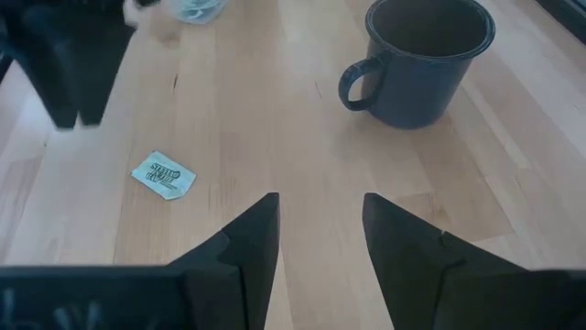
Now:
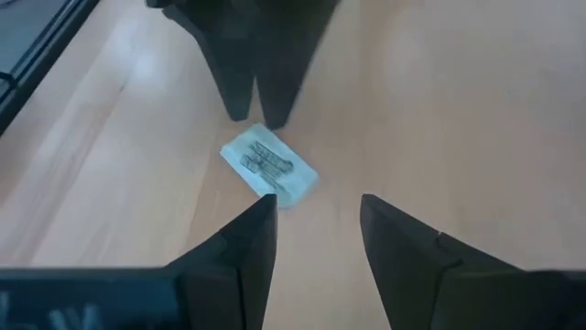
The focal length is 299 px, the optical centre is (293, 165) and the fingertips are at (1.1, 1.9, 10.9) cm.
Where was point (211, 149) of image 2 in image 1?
[125, 173]
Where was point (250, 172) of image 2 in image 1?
[153, 182]
